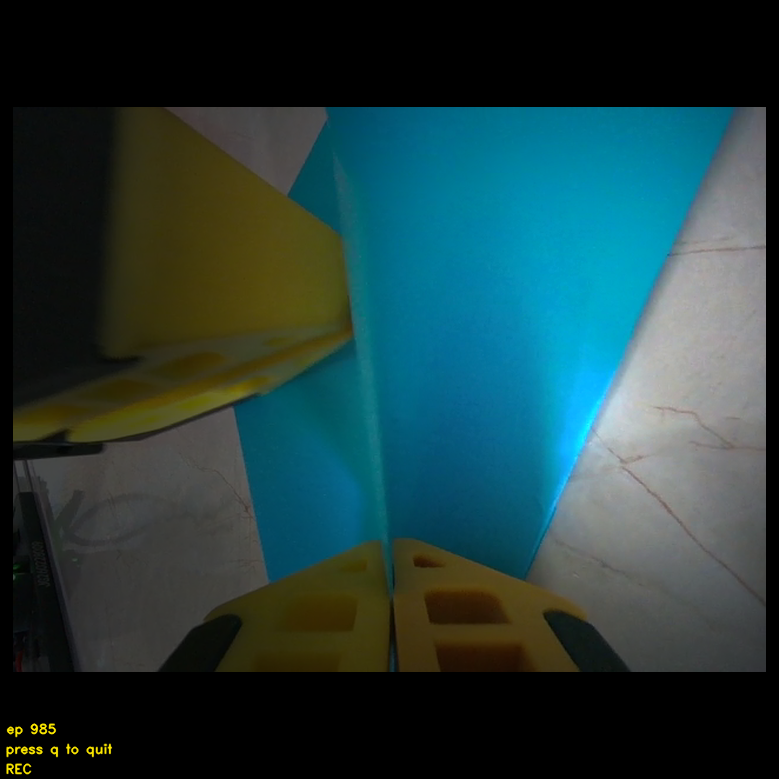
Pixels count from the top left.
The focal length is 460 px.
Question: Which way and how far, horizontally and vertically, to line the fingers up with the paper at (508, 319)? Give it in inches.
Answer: 0.9 in to the right; 1.8 in up

